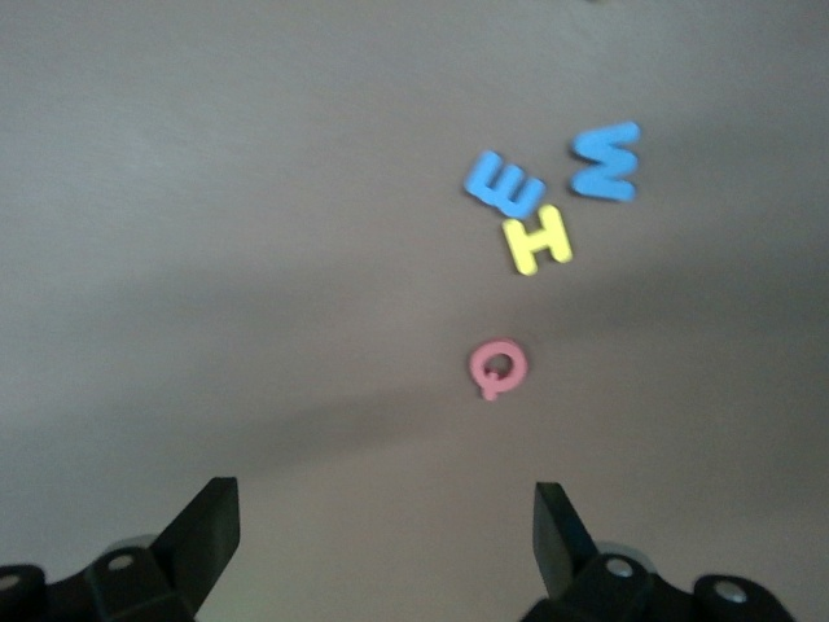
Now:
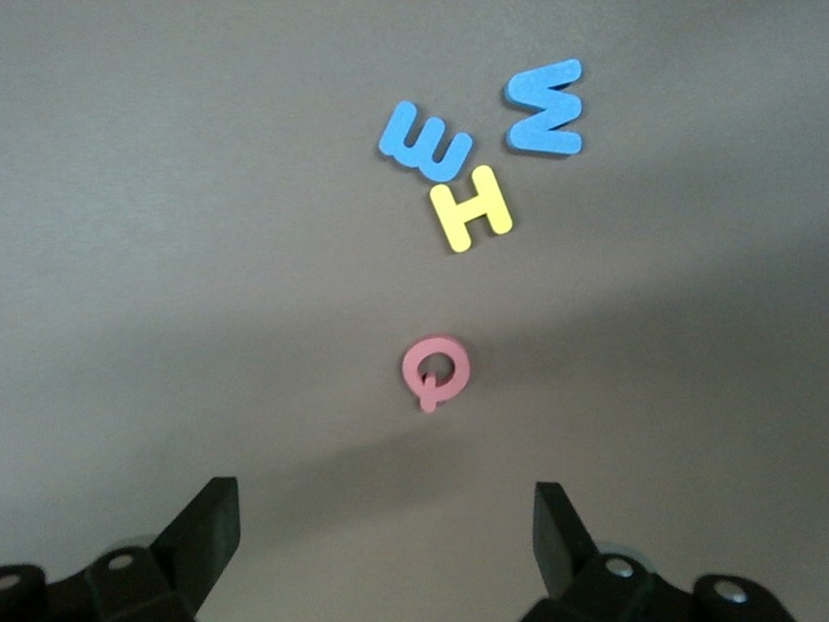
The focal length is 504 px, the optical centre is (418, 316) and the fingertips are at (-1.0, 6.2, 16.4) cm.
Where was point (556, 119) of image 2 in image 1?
[614, 171]
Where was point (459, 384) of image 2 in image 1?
[516, 379]
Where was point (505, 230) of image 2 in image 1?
[566, 259]
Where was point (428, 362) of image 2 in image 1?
[492, 360]
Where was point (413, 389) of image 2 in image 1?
[478, 381]
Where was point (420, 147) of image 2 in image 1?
[499, 188]
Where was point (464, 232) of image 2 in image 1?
[530, 258]
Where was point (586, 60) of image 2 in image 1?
[643, 124]
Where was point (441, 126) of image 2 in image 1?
[518, 172]
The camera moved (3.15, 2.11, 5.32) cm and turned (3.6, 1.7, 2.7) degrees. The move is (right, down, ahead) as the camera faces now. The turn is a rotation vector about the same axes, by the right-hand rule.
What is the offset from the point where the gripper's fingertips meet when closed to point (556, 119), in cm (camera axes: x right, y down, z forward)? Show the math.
Same point in image 1: (614, 171)
Lens distortion: small
Without the rotation = (614, 171) rotated by (-3.6, -1.7, -2.7) degrees = (588, 198)
Disparity in y = 198 - 119 = 79 px
Pixels from centre = 198 - 316 = -118 px
Depth = (focal length · move down - pixels from centre · move ahead) / disparity = (504 · 2.11 - (-118) · 5.32) / 79 = (1063.44 - (-627.76)) / 79 = 1691.2 / 79 = 21.4 cm
Right of the camera = (x - centre x) · depth / focal length = (556 - 418) · 21.4 / 504 = 5.9 cm
Down from the camera = (y - centre y) · depth / focal length = (119 - 316) · 21.4 / 504 = -8.4 cm
Offset = (right, down, depth) - fingertips = (5.9, -8.4, 21.4) - (-1.0, 6.2, 16.4) = (6.9, -14.6, 5.0) cm
Is that point where the fingertips would close? no
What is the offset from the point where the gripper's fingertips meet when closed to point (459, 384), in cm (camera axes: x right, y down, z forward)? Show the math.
Same point in image 1: (516, 379)
Lens distortion: small
Without the rotation = (516, 379) rotated by (-3.6, -1.7, -2.7) degrees = (505, 407)
Disparity in x = 505 - 459 = 46 px
Pixels from centre = 505 - 418 = 87 px
Depth = (focal length · move right - pixels from centre · move ahead) / disparity = (504 · 3.15 - 87 · 5.32) / 46 = (1587.6 - 462.84) / 46 = 1124.76 / 46 = 24.5 cm
Right of the camera = (x - centre x) · depth / focal length = (459 - 418) · 24.5 / 504 = 2.0 cm
Down from the camera = (y - centre y) · depth / focal length = (384 - 316) · 24.5 / 504 = 3.3 cm
Offset = (right, down, depth) - fingertips = (2.0, 3.3, 24.5) - (-1.0, 6.2, 16.4) = (3.0, -2.9, 8.1) cm
Is that point where the fingertips would close? no
